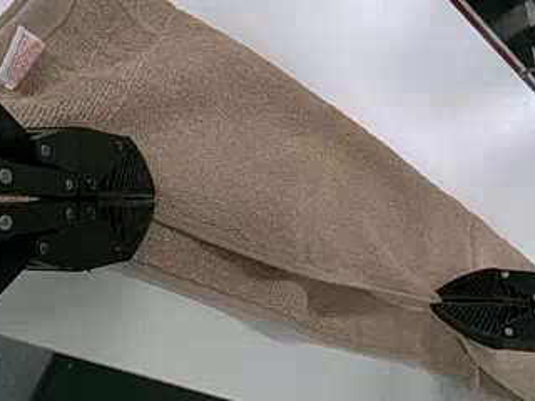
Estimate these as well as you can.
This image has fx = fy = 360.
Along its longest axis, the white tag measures 3 cm.
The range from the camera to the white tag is 18 cm.
